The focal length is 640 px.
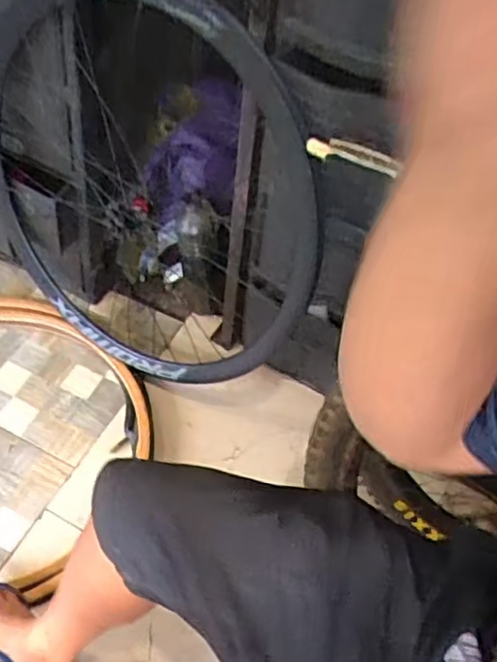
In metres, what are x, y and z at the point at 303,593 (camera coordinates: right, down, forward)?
(0.048, 0.220, 0.518)

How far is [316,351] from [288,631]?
2.358ft

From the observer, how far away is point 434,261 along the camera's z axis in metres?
0.26

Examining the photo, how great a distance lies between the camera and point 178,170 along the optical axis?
1.20 m

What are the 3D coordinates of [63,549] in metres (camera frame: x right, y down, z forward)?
(-0.327, 0.385, 1.059)

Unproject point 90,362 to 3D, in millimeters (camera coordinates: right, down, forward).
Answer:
(-327, 67, 1317)

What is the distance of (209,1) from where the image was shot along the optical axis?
0.85 meters

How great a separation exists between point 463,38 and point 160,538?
17.73 inches

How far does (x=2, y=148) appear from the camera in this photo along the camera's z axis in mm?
1184

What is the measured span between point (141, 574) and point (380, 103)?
1.935 ft

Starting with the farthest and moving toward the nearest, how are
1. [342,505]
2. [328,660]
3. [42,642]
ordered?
[42,642] > [342,505] > [328,660]

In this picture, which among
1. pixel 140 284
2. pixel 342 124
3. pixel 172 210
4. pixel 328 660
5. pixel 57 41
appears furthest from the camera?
pixel 140 284

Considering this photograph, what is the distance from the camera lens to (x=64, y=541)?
1.06 meters

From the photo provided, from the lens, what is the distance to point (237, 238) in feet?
3.60

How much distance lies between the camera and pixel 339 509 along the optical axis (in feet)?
1.87

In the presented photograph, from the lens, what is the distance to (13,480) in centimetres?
111.7

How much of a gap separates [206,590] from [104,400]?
0.78 m

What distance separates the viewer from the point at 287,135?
2.980ft

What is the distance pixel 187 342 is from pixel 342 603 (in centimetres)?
88.3

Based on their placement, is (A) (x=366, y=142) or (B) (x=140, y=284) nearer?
(A) (x=366, y=142)

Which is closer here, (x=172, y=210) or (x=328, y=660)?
(x=328, y=660)

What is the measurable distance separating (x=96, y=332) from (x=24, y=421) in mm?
226

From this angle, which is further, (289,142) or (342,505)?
(289,142)
